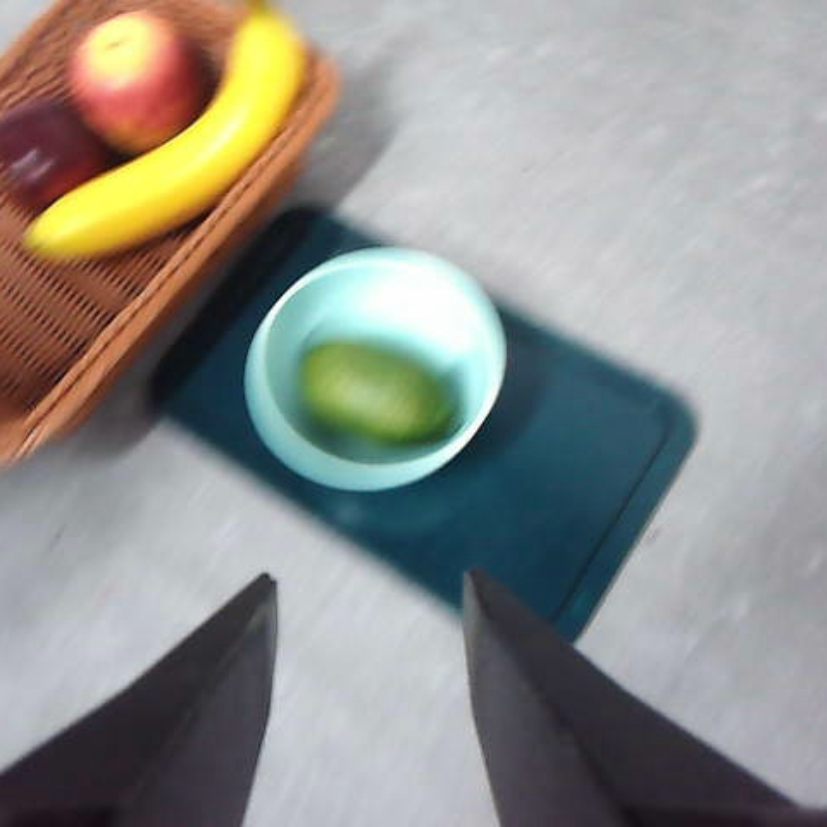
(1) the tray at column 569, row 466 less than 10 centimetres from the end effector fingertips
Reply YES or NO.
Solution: NO
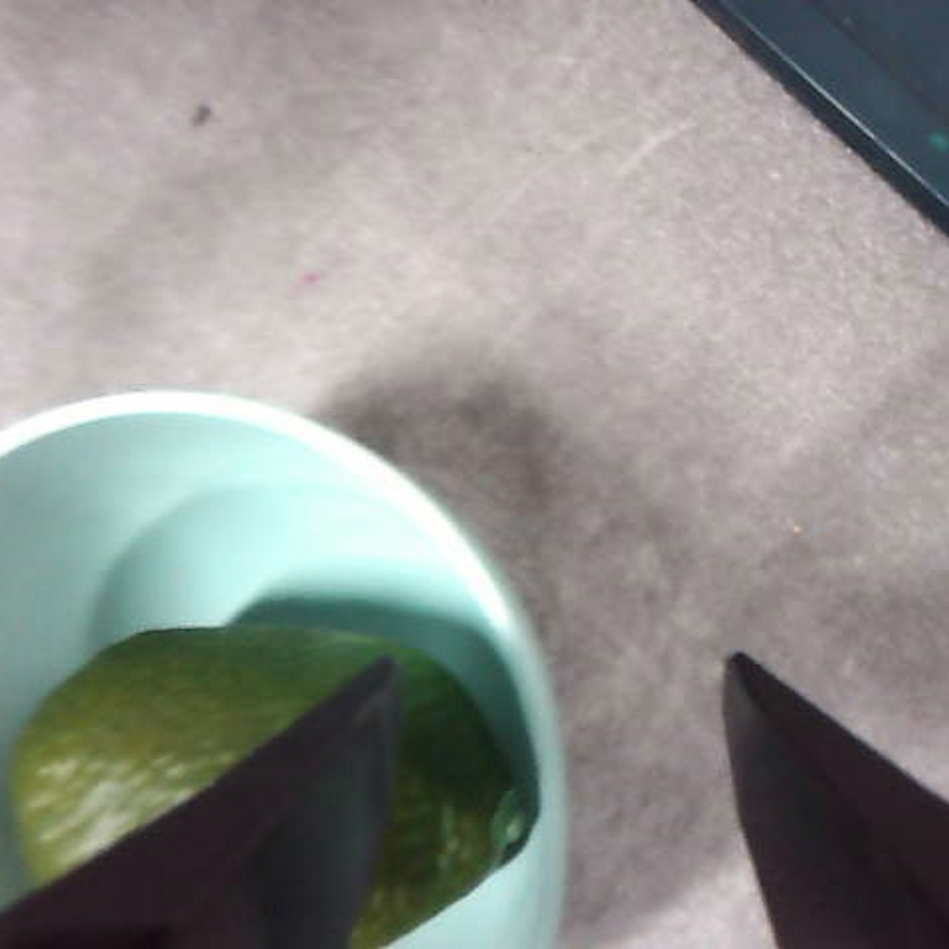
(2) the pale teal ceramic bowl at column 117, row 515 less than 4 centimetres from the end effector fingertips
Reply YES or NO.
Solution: NO
